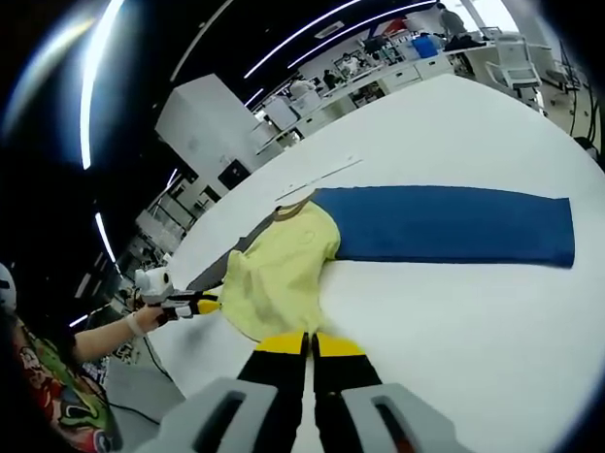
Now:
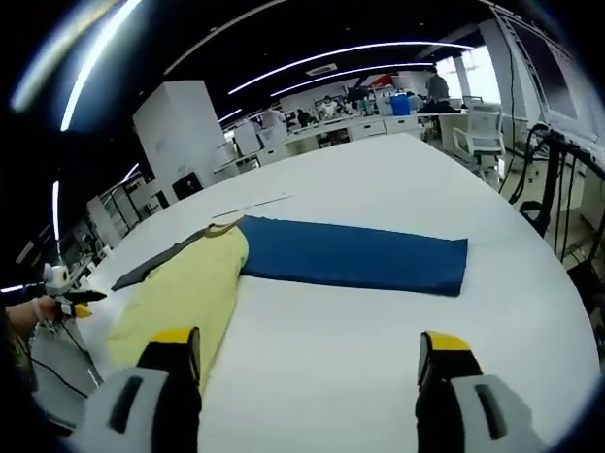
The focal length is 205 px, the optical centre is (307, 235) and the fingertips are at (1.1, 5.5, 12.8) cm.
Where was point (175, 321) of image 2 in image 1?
[272, 323]
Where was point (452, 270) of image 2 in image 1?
[562, 234]
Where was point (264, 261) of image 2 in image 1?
[356, 239]
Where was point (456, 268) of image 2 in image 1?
[566, 232]
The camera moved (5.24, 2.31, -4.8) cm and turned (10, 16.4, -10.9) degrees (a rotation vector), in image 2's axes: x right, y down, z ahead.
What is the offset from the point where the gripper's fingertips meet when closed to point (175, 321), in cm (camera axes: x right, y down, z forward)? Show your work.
Same point in image 1: (272, 323)
Lens distortion: too large to triangulate
Depth by eye ≈ 25.0 cm
Right of the camera ≈ -20.6 cm
Down from the camera ≈ 13.5 cm
From the fingertips = (right, down, depth) - fingertips = (-20.6, 13.5, 25.0) - (1.1, 5.5, 12.8) = (-21.7, 8.0, 12.2) cm
Between the fingers? no
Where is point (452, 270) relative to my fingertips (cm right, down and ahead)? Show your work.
Same point in image 1: (562, 234)
Lens distortion: too large to triangulate
Depth by eye ≈ 18.3 cm
Right of the camera ≈ 15.9 cm
Down from the camera ≈ 3.8 cm
From the fingertips = (right, down, depth) - fingertips = (15.9, 3.8, 18.3) - (1.1, 5.5, 12.8) = (14.8, -1.7, 5.5) cm
Between the fingers? no
